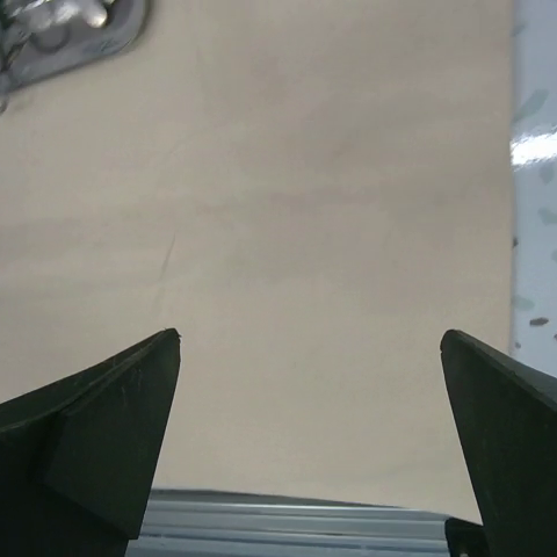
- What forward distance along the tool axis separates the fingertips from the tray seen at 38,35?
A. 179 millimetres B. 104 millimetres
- A
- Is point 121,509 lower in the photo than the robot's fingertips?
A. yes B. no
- A
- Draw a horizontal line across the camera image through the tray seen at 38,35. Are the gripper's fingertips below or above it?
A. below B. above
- A
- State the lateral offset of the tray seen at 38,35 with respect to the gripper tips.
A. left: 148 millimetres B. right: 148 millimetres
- A
